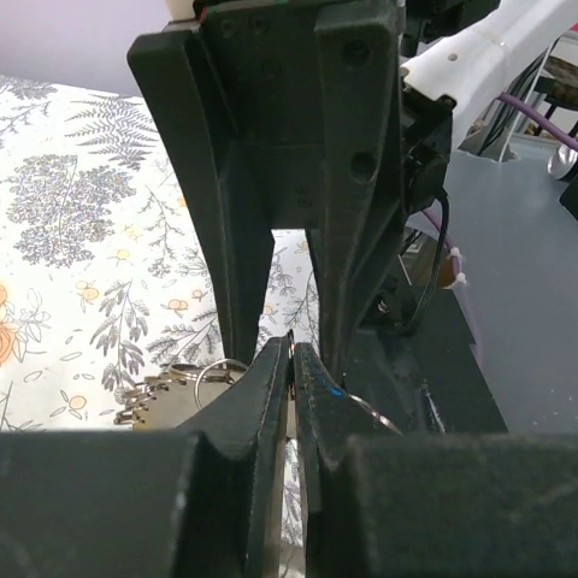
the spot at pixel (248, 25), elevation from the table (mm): 223
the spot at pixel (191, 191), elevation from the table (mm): 170
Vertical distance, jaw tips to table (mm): 153
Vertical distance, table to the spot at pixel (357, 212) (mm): 186
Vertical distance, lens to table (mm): 269
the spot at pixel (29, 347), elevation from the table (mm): 0
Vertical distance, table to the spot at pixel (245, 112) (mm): 193
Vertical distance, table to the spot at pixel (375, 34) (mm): 234
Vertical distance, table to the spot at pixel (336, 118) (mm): 210
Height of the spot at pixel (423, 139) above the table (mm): 135
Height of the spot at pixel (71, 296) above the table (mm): 0
